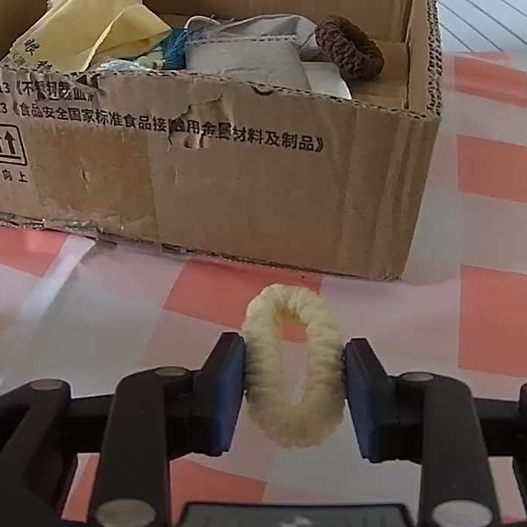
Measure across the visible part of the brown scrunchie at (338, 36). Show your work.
True size ≈ 4.7 cm
Edges: (322, 21), (377, 76)
Apparent size = √((377 - 322)² + (76 - 21)²) = 78 px
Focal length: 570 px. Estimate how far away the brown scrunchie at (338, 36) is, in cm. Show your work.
Distance from the camera = focal length · true size / apparent size = 570 · 4.7 / 78 = 34.3 cm
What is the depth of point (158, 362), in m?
0.19
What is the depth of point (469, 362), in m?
0.20
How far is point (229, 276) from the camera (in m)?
0.23
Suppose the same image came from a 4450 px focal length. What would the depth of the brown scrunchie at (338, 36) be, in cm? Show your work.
Distance from the camera = focal length · true size / apparent size = 4450 · 4.7 / 78 = 268.1 cm
